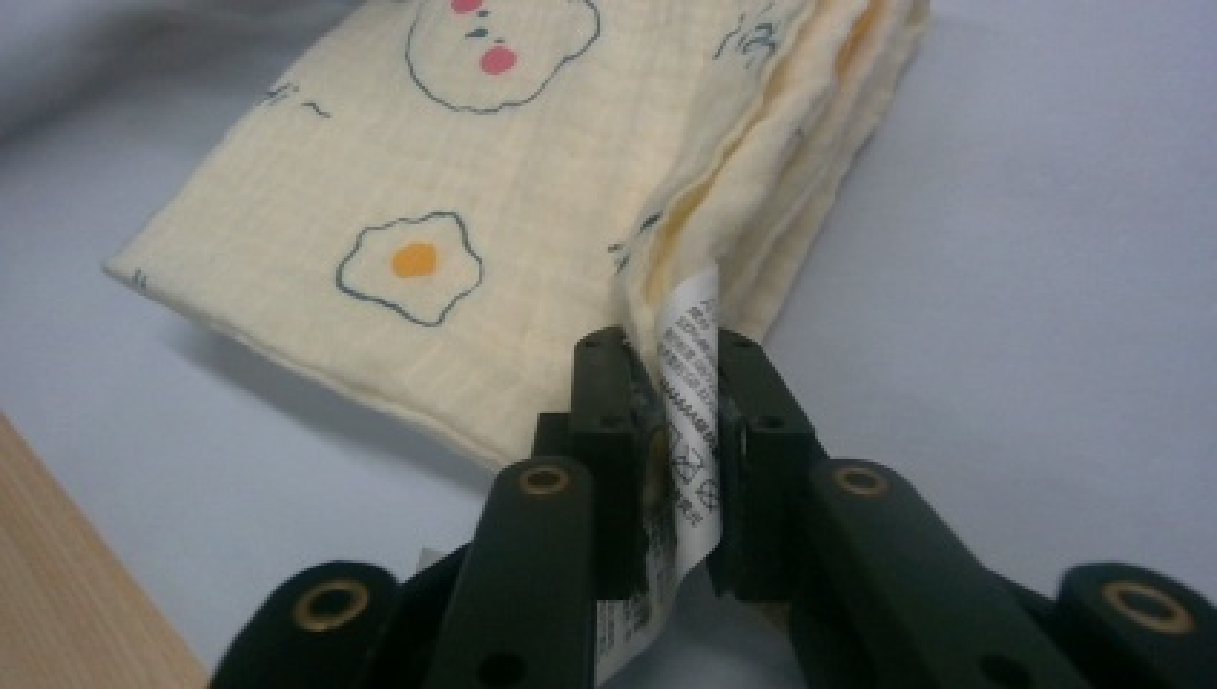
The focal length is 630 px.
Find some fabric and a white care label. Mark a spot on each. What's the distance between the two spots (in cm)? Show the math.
Fabric: pixel (509, 159), depth ≈ 16.1 cm
White care label: pixel (687, 523), depth ≈ 8.0 cm
Gap across the image ≈ 7.9 cm
Depth gap = 16.1 - 8.0 = 8.1 cm
Distance = sqrt(gap across the image^2 + depth gap^2) = sqrt(7.9^2 + 8.1^2) = 11.3 cm
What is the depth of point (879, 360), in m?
0.126
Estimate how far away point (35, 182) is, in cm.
21.1
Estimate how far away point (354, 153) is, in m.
0.159
